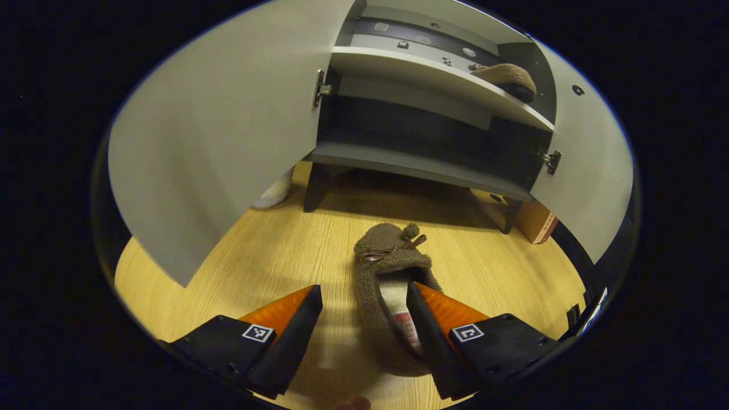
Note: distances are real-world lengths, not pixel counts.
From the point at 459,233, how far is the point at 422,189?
192 millimetres

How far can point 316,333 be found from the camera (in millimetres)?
155

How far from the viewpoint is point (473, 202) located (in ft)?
1.570

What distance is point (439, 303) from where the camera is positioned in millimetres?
104

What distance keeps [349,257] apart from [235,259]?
0.577ft

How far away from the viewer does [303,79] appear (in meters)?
0.132

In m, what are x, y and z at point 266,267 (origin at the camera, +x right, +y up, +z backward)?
(-0.134, -0.096, -0.216)

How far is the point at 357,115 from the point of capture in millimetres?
451

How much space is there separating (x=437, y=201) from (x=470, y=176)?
18.1cm

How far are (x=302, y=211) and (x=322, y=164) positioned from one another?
0.353ft

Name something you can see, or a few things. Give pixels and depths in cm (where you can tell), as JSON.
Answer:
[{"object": "wooden floor", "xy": [273, 256], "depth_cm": 23.5}, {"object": "cardboard box", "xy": [537, 223]}, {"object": "shoe cabinet", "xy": [416, 165], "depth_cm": 25.7}]

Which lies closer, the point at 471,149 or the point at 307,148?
the point at 307,148

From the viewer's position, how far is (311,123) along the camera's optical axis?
0.664 ft

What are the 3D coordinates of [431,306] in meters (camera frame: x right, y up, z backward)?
(0.047, -0.078, -0.103)

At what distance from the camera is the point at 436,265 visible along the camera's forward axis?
0.879 feet

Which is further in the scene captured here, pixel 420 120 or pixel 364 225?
pixel 420 120

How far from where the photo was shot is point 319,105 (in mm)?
203

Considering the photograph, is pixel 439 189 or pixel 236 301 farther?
pixel 439 189
